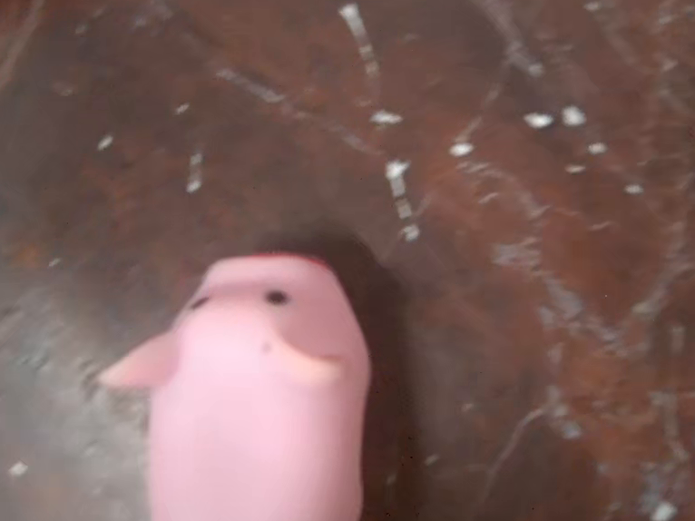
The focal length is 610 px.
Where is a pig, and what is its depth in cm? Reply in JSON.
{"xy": [259, 368], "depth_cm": 8.1}
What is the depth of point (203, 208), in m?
0.112
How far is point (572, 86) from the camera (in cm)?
11.1
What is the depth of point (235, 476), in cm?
8.1
